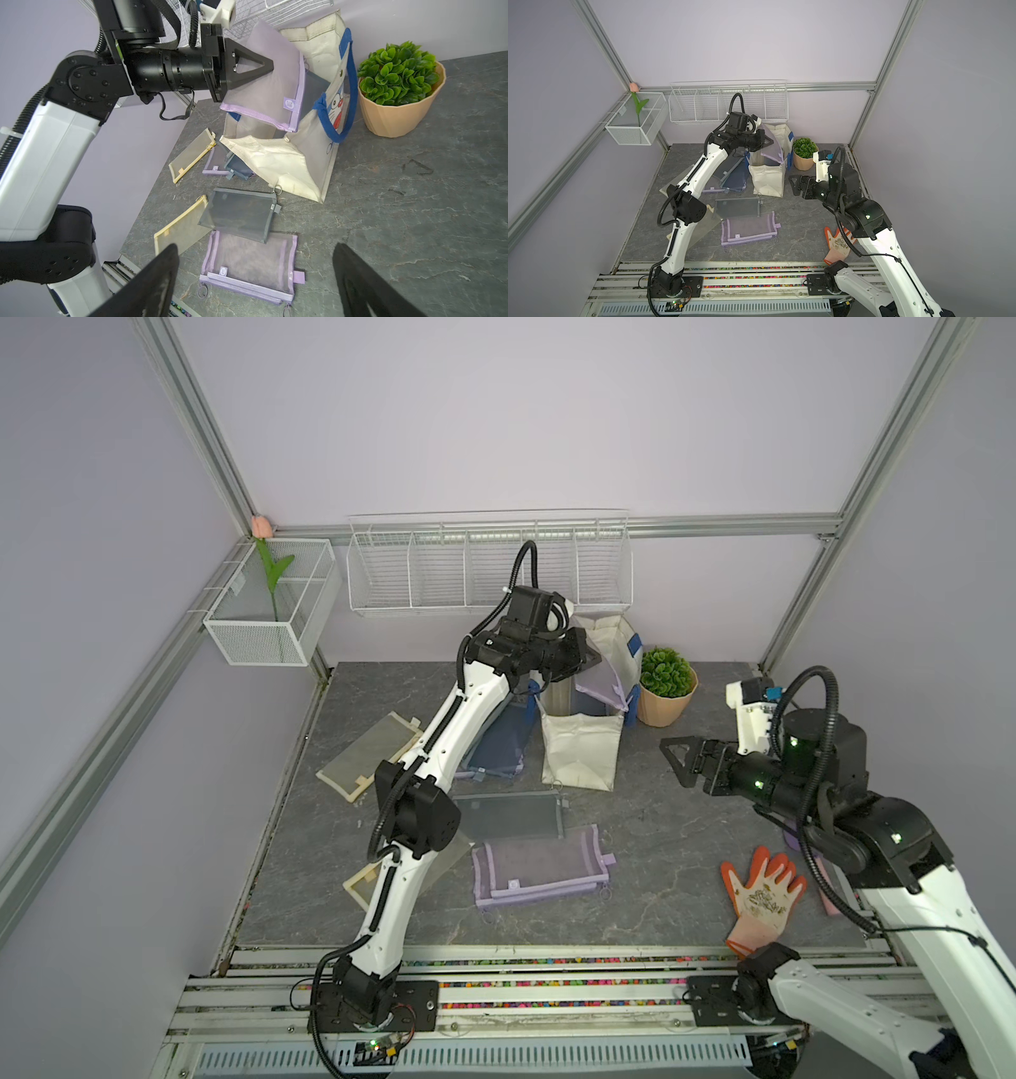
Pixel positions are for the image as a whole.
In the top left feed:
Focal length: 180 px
From the fingertips, the distance to the off-white canvas bag at <277, 161> comes to 0.29 m.
